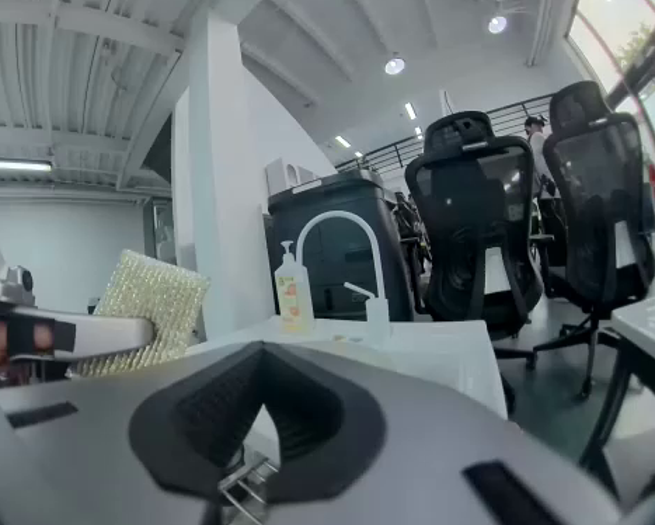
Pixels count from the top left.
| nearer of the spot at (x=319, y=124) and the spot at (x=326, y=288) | The spot at (x=326, y=288). |
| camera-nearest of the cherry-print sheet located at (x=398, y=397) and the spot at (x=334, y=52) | Not visible. |
